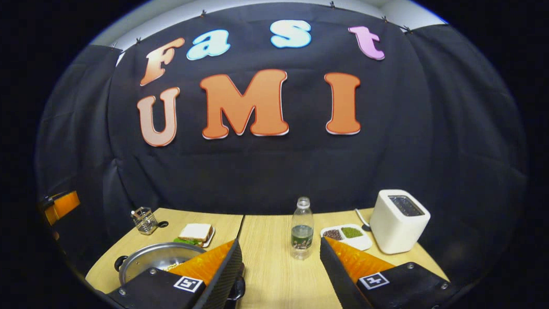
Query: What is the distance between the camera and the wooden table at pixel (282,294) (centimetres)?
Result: roughly 24.8 centimetres
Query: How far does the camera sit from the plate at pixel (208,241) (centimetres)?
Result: roughly 43.0 centimetres
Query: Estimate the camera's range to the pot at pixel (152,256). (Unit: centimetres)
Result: roughly 25.3 centimetres
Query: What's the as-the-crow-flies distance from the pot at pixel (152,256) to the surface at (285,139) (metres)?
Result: roughly 0.634 metres
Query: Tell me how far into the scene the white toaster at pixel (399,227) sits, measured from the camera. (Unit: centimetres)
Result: roughly 29.9 centimetres
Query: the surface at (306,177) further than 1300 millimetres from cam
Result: no
